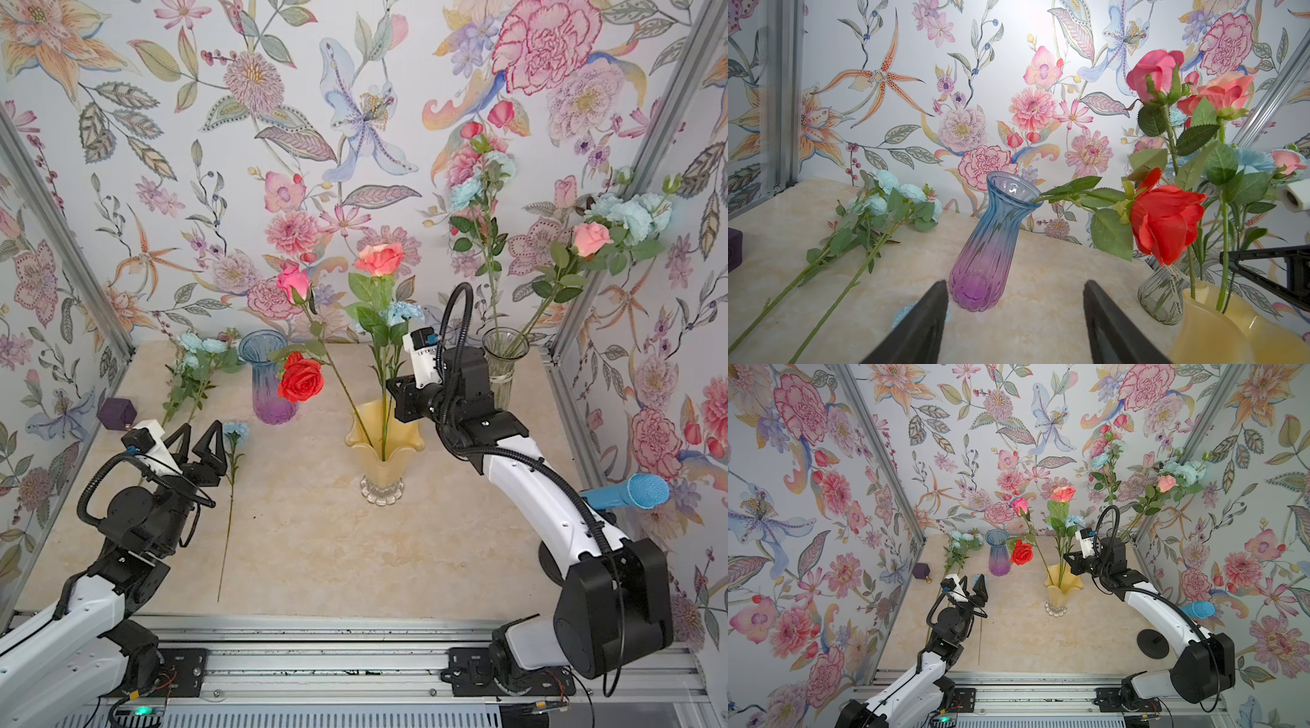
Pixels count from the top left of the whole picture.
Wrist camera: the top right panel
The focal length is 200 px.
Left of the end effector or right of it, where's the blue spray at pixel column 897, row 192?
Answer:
The blue spray at pixel column 897, row 192? left.
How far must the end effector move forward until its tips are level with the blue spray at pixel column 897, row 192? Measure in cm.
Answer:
The blue spray at pixel column 897, row 192 is 30.4 centimeters ahead.
